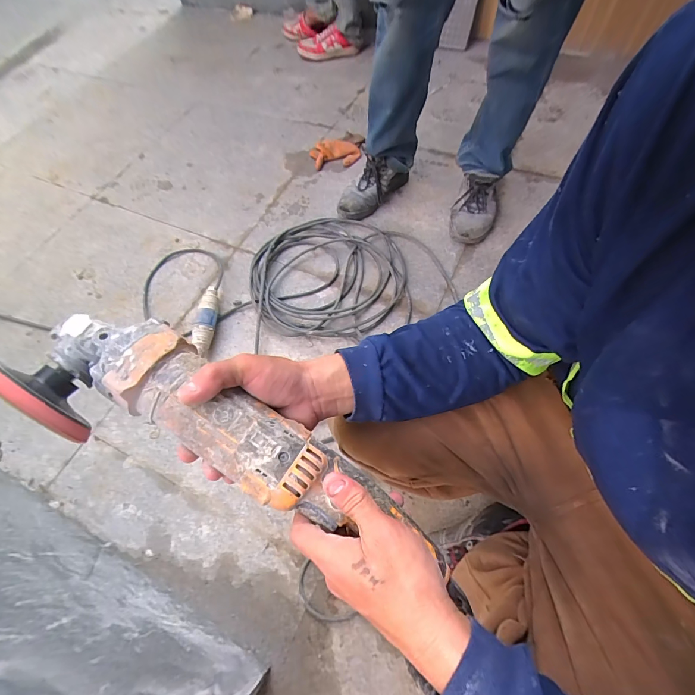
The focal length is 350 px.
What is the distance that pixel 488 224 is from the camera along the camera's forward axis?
0.918m

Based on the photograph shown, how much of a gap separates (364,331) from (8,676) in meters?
0.717

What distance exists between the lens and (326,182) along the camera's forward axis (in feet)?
3.587

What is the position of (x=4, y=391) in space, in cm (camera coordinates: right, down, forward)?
(-22.6, 2.9, 23.3)

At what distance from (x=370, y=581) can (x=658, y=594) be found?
0.262m

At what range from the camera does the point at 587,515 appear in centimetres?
33.1

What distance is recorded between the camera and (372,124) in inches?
32.62

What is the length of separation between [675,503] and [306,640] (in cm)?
60.6

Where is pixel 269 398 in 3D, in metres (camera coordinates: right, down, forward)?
(-0.064, 0.042, 0.292)

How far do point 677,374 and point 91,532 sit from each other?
91.6 cm

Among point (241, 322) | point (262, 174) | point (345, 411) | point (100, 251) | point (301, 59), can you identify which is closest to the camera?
point (345, 411)

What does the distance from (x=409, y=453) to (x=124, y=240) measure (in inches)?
44.54

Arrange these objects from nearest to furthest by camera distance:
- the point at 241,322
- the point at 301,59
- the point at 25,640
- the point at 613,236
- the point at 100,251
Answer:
1. the point at 613,236
2. the point at 25,640
3. the point at 241,322
4. the point at 100,251
5. the point at 301,59

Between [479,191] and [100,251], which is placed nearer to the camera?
[479,191]

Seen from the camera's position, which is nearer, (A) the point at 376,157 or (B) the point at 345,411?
(B) the point at 345,411

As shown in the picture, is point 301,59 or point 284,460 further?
point 301,59

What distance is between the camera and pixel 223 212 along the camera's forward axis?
1.081 meters

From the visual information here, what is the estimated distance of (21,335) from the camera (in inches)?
37.18

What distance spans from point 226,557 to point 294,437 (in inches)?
20.84

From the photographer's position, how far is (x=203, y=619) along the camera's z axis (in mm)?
599

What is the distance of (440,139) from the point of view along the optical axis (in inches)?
45.83

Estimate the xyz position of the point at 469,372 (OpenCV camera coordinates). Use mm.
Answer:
(118, 24, 341)

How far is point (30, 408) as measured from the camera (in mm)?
239
